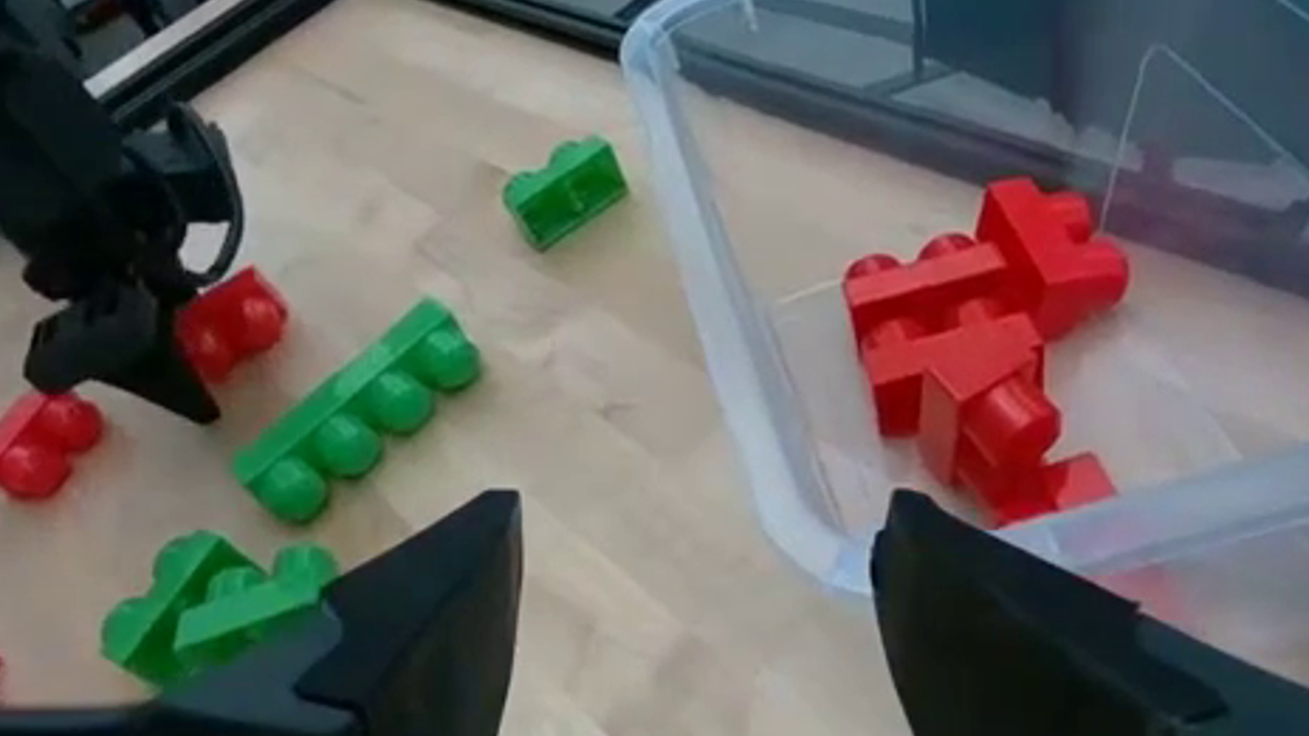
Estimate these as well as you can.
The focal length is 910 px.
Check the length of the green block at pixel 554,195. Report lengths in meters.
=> 0.064
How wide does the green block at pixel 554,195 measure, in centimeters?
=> 3.8
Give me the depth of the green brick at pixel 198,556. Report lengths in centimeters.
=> 38.9
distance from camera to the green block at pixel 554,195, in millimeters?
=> 498
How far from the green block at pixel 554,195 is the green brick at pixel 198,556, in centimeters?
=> 25.2
